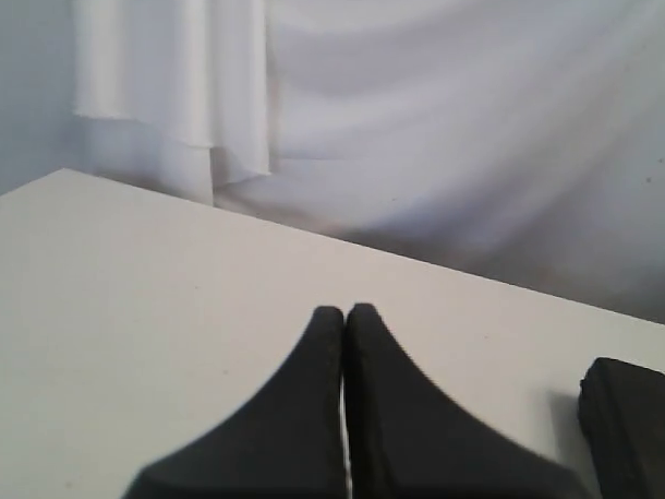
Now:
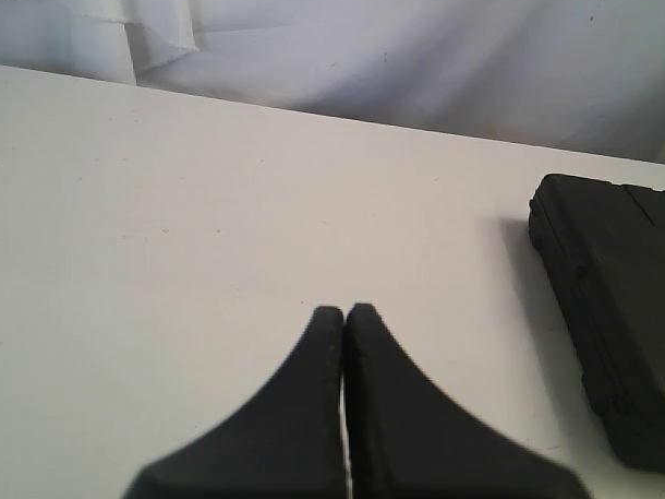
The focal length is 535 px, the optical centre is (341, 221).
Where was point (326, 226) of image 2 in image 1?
hidden
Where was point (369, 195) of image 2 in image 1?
[418, 349]
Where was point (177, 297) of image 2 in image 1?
hidden
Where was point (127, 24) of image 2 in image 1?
[212, 149]
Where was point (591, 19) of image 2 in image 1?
[648, 182]
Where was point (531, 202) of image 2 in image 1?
[582, 382]
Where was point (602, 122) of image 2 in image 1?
[658, 279]
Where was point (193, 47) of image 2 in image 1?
[267, 172]
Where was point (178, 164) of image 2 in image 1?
[242, 298]
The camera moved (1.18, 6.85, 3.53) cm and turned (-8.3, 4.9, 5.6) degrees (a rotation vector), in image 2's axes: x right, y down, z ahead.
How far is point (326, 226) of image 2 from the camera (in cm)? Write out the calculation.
Same point in image 1: hidden, so can't triangulate
Depth ~ 47.4 cm
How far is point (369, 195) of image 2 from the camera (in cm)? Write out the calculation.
Same point in image 1: (418, 349)
Lens distortion: small
Corrected for the turn = (418, 349) rotated by (8.3, -4.9, -5.6) degrees = (379, 263)
Shift in y = 263 - 195 = 68 px
Pixels from centre = 263 - 221 = 42 px
Depth = (focal length * move down - pixels from centre * move ahead) / shift = (535 * 6.85 - 42 * 3.53) / 68 = (3664.75 - 148.26) / 68 = 3516.49 / 68 = 51.7 cm
